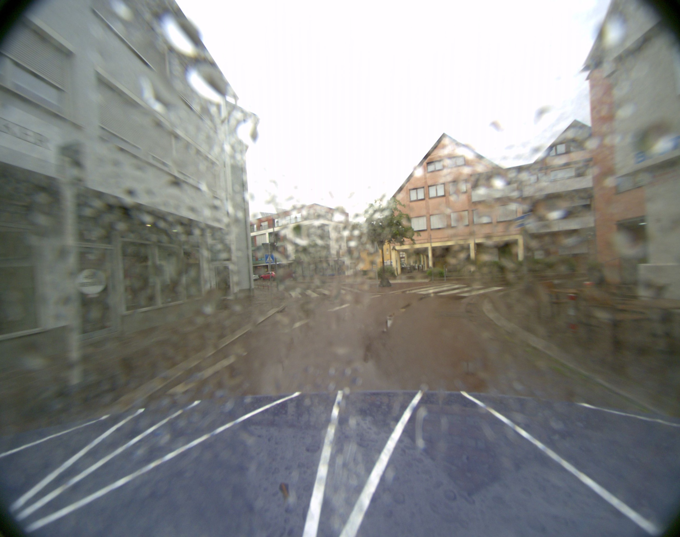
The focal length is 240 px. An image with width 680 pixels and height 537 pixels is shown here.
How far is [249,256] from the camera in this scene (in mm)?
16923

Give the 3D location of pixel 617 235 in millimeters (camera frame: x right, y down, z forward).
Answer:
(12666, -1634, 10958)

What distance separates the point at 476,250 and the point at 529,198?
6.80m

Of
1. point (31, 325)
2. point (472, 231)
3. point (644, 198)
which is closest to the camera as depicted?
point (31, 325)

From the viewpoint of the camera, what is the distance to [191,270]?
9773 millimetres

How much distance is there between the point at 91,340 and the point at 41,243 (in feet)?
7.66

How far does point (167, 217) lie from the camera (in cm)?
687

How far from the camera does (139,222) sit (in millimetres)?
6617

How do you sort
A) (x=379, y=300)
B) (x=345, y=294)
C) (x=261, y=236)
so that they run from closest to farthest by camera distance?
(x=379, y=300), (x=345, y=294), (x=261, y=236)

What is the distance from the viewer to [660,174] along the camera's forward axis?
18.2 ft

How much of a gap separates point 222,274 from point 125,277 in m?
10.0

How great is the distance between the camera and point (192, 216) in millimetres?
7907

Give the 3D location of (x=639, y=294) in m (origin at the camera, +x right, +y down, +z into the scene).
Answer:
(7.56, 0.58, 6.06)

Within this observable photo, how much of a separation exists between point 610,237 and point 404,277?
15128 millimetres

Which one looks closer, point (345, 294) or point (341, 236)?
point (345, 294)

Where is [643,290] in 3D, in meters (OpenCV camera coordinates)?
(7.56, 0.49, 5.97)

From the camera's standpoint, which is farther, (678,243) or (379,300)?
(379,300)

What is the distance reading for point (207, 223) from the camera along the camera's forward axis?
863 centimetres

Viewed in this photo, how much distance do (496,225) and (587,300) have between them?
22.1m

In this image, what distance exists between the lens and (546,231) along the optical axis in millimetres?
23127

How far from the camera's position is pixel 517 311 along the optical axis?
7062 millimetres

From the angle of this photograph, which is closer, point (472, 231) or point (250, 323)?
point (250, 323)

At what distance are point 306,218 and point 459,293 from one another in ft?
109
